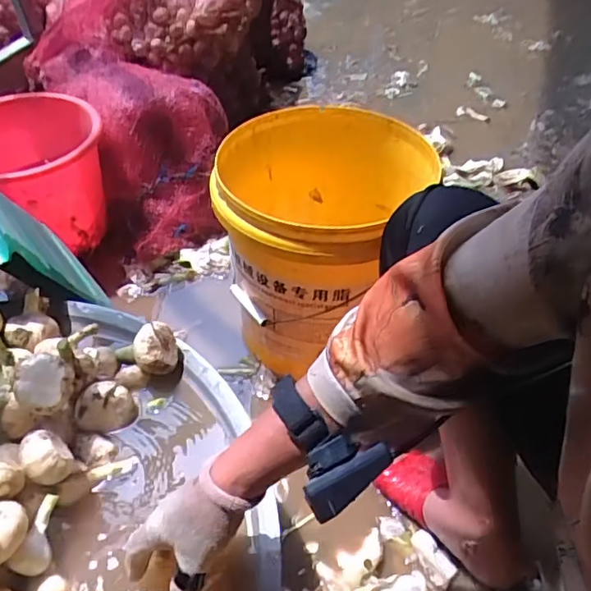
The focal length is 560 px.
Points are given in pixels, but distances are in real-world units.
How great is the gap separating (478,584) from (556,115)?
1.18m

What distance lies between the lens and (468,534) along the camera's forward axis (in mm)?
630

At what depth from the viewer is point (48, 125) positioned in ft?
3.46

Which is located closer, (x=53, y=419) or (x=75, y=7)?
(x=53, y=419)

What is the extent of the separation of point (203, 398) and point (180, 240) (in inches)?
20.14

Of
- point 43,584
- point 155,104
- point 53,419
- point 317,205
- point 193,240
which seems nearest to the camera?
point 43,584

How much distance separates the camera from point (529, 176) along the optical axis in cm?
122.3

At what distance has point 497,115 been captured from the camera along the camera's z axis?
4.862 ft

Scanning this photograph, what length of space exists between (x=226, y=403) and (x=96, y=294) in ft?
1.23

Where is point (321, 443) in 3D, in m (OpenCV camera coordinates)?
(0.019, 0.110, 0.416)

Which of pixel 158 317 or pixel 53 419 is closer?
pixel 53 419

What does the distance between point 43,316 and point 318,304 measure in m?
0.34

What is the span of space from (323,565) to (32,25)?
51.78 inches

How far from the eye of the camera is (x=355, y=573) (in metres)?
0.67

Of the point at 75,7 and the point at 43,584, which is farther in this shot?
the point at 75,7

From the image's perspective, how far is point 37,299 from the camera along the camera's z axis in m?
0.68

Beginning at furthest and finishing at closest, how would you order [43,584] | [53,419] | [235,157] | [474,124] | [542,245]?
[474,124] → [235,157] → [53,419] → [43,584] → [542,245]

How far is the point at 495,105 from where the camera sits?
58.90 inches

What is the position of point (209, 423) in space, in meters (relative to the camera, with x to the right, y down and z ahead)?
(-0.096, 0.143, 0.626)

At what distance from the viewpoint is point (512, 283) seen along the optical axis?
33.2cm

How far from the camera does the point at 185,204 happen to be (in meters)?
1.10

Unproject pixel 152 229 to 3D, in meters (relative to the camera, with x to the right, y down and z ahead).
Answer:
(-0.274, -0.127, 1.070)

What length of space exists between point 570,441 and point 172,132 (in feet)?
2.97
